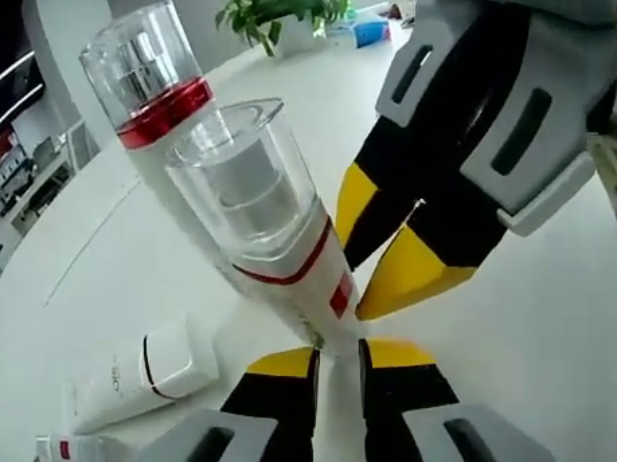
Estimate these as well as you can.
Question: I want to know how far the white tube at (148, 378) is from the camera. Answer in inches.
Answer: I'd say 4.9 in.

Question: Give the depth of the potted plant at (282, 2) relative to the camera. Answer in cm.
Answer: The camera is 57.8 cm from the potted plant at (282, 2).

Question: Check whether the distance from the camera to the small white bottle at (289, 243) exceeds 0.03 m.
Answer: Yep.

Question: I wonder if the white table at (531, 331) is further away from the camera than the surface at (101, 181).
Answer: Nope.

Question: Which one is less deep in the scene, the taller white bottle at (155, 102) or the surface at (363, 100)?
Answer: Closer: the taller white bottle at (155, 102)

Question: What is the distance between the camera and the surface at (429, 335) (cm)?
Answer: Looks like 13.0 cm.

